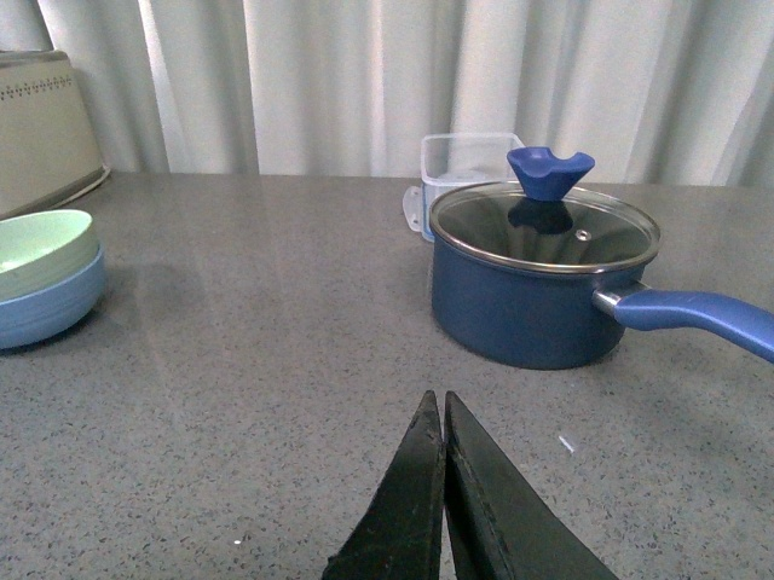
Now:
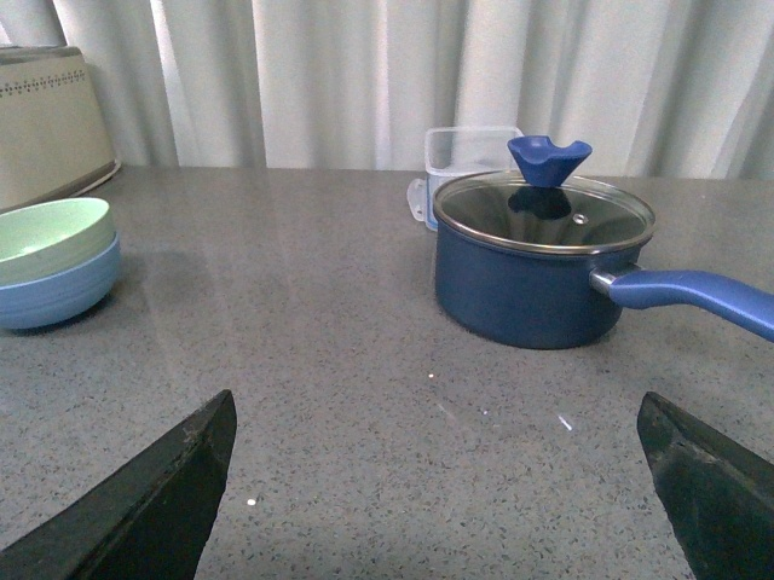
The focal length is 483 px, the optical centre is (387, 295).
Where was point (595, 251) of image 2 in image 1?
[599, 270]
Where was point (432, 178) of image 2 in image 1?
[428, 187]
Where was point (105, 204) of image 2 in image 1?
[88, 217]
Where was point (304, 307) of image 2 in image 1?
[295, 324]
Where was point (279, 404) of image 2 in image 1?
[269, 431]
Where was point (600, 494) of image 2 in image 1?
[607, 531]
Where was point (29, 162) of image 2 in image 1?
[13, 170]
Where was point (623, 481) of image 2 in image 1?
[631, 516]
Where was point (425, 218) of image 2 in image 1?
[421, 228]
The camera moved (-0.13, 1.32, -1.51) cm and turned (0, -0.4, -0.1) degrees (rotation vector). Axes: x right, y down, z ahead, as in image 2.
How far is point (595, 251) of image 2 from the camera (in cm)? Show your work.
Same point in image 1: (599, 270)
Lens distortion: small
Corrected for the turn = (599, 270) rotated by (0, 0.4, 0.1) degrees = (603, 270)
Parallax in y = 270 - 251 = 19 px
Pixels from centre = 270 - 295 = -25 px
Depth = (focal length * move down - pixels from centre * move ahead) / parallax = (483 * 1.32 - (-25) * (-1.51)) / 19 = (637.56 - 37.75) / 19 = 599.81 / 19 = 31.6 cm
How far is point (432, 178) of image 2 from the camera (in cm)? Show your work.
Same point in image 1: (428, 187)
Lens distortion: small
Corrected for the turn = (428, 187) rotated by (0, 0.4, 0.1) degrees = (432, 187)
Parallax in y = 187 - 178 = 9 px, too small to triangulate
Estimated depth: about 54.5 cm
